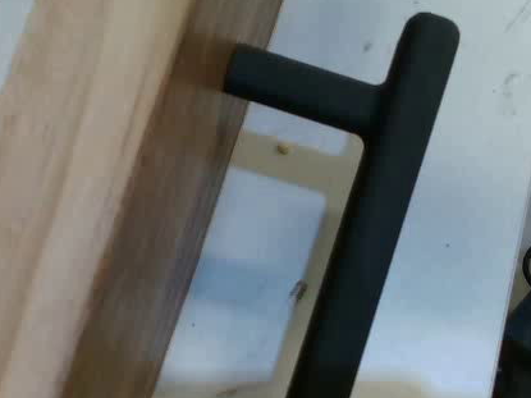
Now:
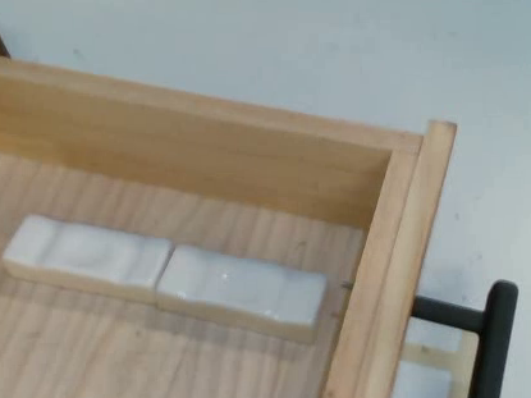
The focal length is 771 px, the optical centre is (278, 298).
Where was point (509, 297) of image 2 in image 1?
[438, 51]
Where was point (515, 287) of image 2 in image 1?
[452, 28]
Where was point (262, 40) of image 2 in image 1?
out of view
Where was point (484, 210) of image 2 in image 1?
out of view
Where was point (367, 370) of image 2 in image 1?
[35, 250]
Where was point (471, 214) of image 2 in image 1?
out of view
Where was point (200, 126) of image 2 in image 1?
out of view
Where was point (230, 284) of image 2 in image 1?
out of view
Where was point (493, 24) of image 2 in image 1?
out of view
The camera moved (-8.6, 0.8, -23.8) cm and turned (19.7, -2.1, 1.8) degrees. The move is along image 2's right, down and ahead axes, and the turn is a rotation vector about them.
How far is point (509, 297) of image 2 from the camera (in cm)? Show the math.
Same point in image 1: (438, 51)
Lens distortion: small
Corrected for the turn = (438, 51) rotated by (-19.7, 2.1, -1.8) degrees = (456, 318)
Disparity in x = 456 - 509 = -53 px
Pixels from centre = 456 - 278 = 178 px
Depth = (focal length · move right - pixels from centre · move ahead) / disparity = (771 · (-8.6) - 178 · (-23.8)) / (-53) = (-6630.6 - (-4236.4)) / (-53) = -2394.2 / (-53) = 45.2 cm
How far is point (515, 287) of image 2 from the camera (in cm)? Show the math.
Same point in image 1: (452, 28)
Lens distortion: small
Corrected for the turn = (452, 28) rotated by (-19.7, 2.1, -1.8) degrees = (467, 297)
Disparity in x = 467 - 515 = -48 px
Pixels from centre = 467 - 278 = 189 px
Depth = (focal length · move right - pixels from centre · move ahead) / disparity = (771 · (-8.6) - 189 · (-23.8)) / (-48) = (-6630.6 - (-4498.2)) / (-48) = -2132.4 / (-48) = 44.4 cm
